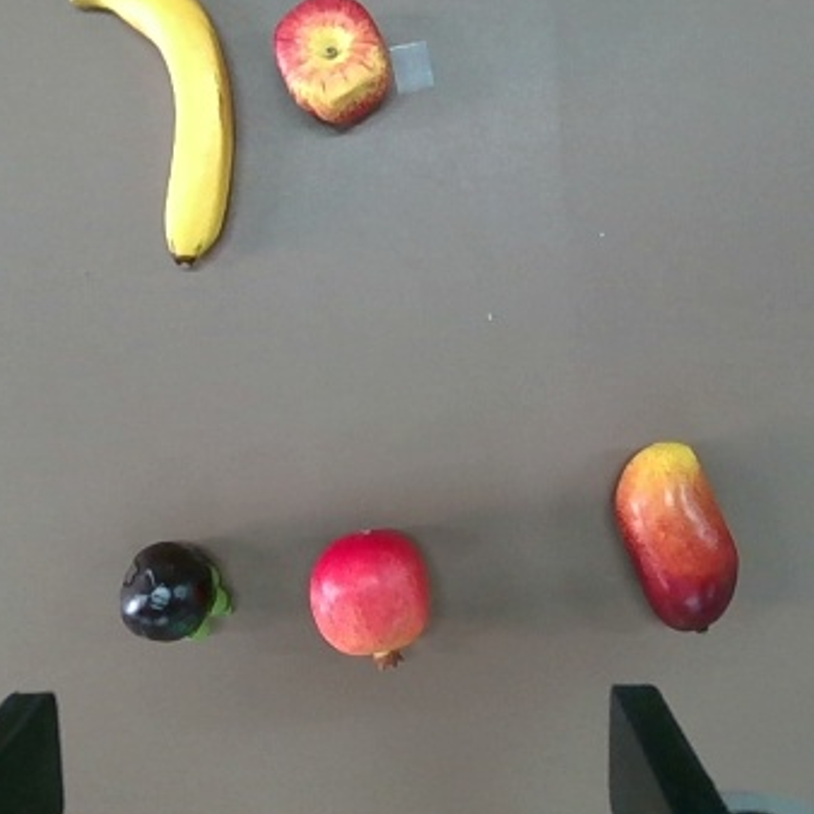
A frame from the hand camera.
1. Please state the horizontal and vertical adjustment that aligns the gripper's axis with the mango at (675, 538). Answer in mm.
Move the gripper 178 mm right and 84 mm down.
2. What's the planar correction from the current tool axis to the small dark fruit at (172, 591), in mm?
It's 132 mm left and 120 mm down.
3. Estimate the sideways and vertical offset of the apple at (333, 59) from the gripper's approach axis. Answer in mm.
Aligning the claw with the apple at (333, 59) in the end effector's frame takes 29 mm left and 200 mm up.
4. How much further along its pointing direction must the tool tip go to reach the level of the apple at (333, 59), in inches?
15.4 in along the approach axis.
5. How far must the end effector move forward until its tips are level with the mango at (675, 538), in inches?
That'd be 15.8 in.
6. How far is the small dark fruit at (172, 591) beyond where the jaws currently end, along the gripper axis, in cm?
40.7 cm along the approach axis.
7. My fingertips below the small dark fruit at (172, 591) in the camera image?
Yes.
